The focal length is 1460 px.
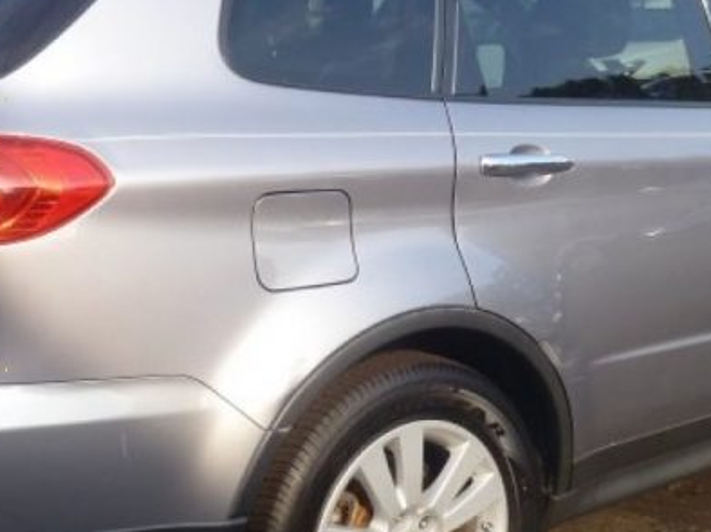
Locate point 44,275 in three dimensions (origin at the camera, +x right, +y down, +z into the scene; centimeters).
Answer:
(-55, 2, 258)

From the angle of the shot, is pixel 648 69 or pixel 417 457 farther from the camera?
pixel 648 69

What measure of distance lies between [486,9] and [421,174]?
57 centimetres

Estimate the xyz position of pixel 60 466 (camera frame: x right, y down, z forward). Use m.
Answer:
(-0.53, 0.36, 2.61)

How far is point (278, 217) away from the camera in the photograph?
9.22 feet

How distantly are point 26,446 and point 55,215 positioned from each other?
1.35ft

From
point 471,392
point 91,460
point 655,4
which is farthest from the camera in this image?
point 655,4

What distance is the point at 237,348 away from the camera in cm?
273

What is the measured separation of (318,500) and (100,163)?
795 millimetres

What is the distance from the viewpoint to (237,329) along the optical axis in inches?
108

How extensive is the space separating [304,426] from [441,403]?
1.21ft

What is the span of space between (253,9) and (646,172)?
1.10m

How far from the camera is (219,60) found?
2.87 metres

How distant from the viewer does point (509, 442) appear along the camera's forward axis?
3260 millimetres

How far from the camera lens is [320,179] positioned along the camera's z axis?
287 cm

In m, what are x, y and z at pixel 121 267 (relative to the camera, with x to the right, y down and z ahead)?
(-0.42, 0.00, 2.64)

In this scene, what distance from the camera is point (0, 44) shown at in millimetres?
2766

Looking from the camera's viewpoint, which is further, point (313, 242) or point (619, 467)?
point (619, 467)

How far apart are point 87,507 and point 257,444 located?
13.3 inches

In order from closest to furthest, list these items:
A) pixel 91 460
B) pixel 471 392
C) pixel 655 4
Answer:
pixel 91 460
pixel 471 392
pixel 655 4

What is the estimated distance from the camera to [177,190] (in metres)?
2.69

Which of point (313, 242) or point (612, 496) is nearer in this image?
point (313, 242)

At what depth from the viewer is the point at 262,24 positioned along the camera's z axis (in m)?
2.97
